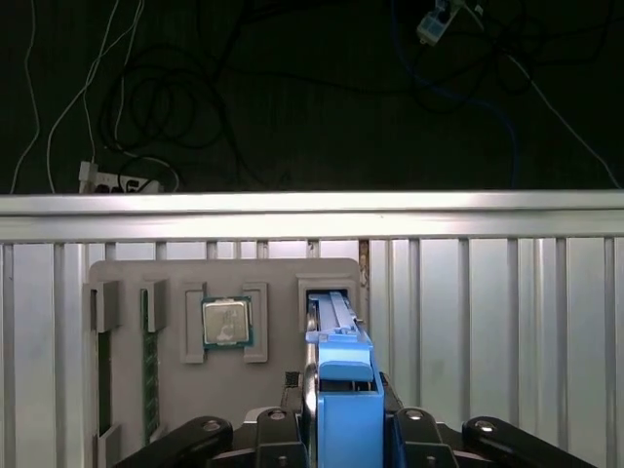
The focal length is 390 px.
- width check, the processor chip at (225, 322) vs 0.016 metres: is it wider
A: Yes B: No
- A
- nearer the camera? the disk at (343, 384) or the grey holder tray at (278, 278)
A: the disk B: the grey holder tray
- A
